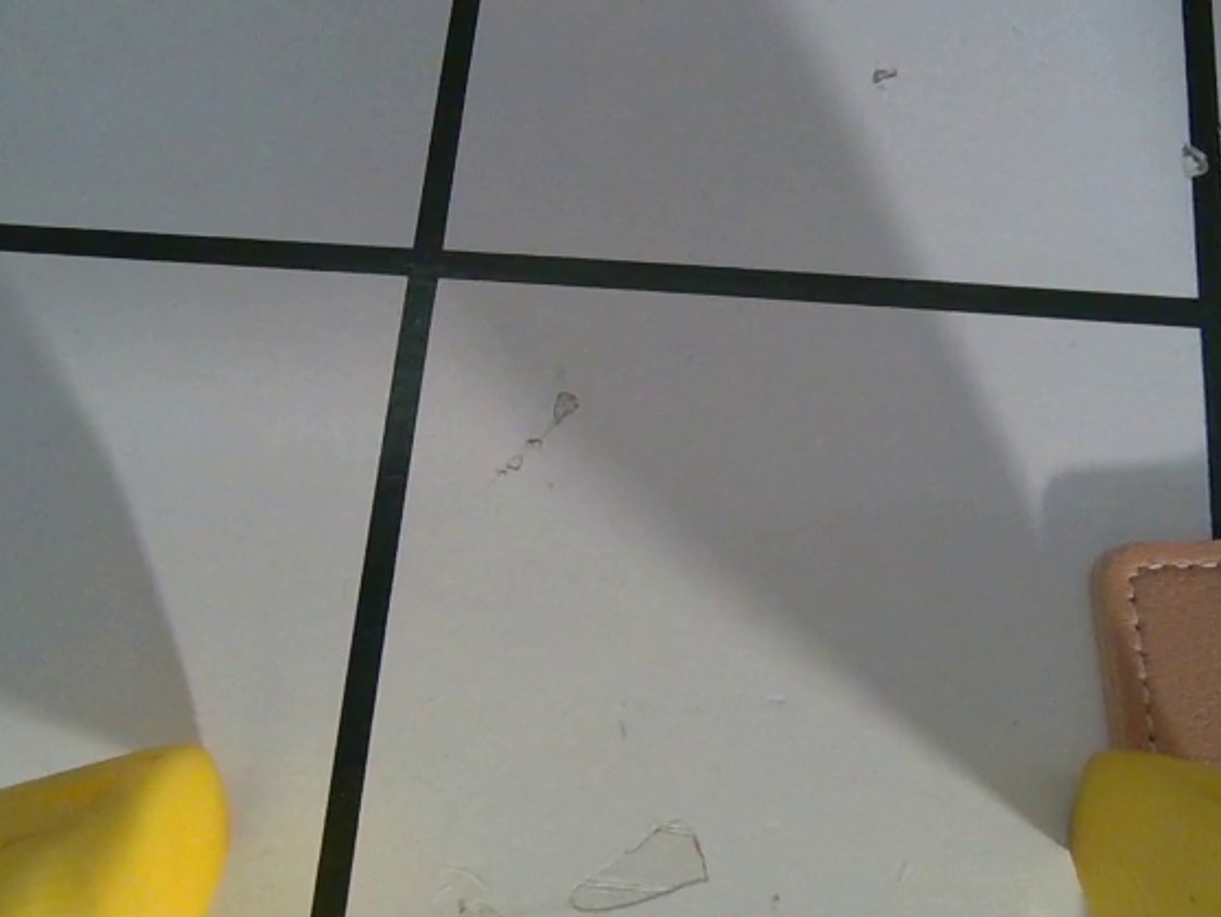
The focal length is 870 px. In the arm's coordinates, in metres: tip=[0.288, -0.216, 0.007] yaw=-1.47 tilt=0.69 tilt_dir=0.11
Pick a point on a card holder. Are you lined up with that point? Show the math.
Card holder: at (1215, 631)
Spot straight below the gripper: (647, 789)
Gap right in the image ≈ 0.064 m
Gap up in the image ≈ 0.017 m
Image right, in the arm's axes = (cos(yaw), sin(yaw)) = (cos(-1.47), sin(-1.47)) = (0.101, -0.995)
Image up, in the arm's axes = (-sin(yaw), cos(yaw)) = (0.995, 0.101)
Move = gap right × image right + gap up × image up = 0.064 × (0.101, -0.995) + 0.017 × (0.995, 0.101) = (0.023, -0.062) m
New position = tip + move = (0.288, -0.216) + (0.023, -0.062) = (0.311, -0.278) m
Distance to move = √(0.023² + (-0.062)²) = 0.066 m
Lined up (within 0.02 m)? 0.066 ≥ 0.02, so no
